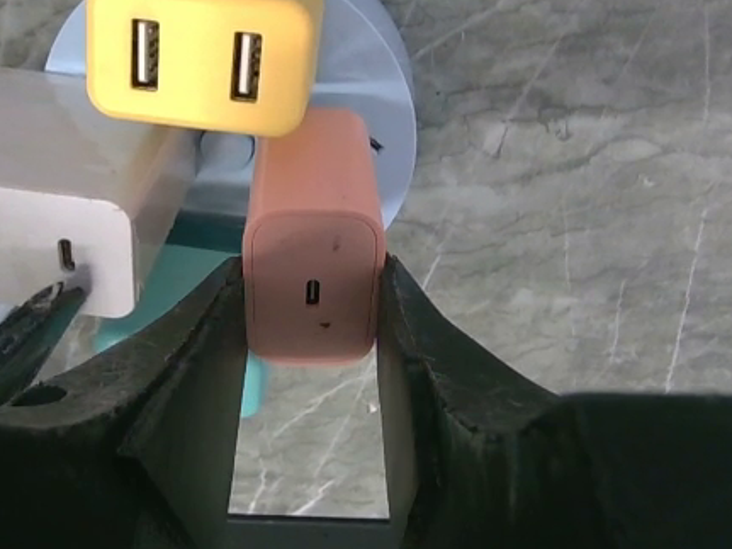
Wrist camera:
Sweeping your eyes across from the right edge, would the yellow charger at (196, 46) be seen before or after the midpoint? after
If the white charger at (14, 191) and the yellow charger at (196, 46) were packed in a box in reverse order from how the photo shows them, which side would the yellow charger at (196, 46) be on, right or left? left
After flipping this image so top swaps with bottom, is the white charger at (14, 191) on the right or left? left
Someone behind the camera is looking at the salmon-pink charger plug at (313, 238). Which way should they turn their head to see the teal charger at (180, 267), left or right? left
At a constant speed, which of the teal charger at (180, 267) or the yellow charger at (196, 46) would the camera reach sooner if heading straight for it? the yellow charger
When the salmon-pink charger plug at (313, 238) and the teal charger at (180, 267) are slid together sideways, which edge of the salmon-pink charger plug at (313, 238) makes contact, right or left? left
